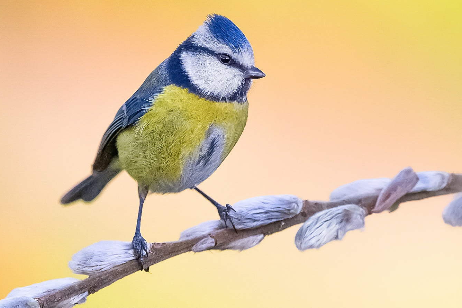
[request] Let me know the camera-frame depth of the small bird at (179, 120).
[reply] The depth is 25.2 cm.
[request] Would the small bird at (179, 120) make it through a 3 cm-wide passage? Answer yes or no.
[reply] no
